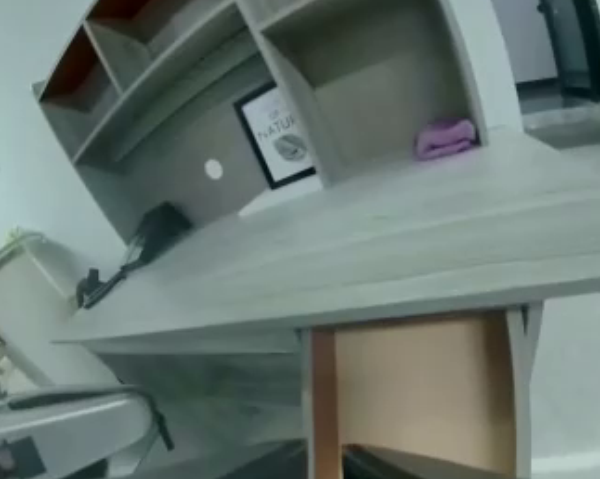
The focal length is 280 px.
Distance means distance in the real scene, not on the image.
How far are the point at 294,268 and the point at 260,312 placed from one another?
0.190 feet

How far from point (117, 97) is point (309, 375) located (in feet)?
2.656

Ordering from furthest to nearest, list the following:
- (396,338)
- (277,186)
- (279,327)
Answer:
(277,186), (396,338), (279,327)

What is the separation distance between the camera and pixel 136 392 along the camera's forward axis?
0.128 meters

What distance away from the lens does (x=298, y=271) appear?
0.238m

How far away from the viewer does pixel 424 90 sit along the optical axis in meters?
0.453

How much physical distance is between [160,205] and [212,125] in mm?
292

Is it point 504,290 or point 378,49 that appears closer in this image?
point 504,290

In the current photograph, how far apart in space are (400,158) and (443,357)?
33.7cm

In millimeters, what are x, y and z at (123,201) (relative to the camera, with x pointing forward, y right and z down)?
(773, -518, -128)

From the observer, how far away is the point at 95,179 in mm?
714

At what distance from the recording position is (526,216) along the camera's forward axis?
16.3cm

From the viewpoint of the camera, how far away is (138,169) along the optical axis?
763 mm

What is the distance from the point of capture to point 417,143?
1.369 feet

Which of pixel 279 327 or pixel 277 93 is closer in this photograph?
pixel 279 327

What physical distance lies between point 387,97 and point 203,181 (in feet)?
1.558

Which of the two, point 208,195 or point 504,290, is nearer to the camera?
point 504,290

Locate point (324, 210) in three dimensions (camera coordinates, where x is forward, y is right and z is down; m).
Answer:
(0.365, 0.031, -0.038)

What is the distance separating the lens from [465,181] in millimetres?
261

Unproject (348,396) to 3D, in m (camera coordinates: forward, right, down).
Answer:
(0.263, 0.051, 0.168)

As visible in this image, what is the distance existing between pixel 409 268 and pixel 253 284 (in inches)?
5.72

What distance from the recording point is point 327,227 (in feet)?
0.988

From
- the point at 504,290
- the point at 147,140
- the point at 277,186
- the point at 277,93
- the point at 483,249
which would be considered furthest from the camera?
the point at 147,140
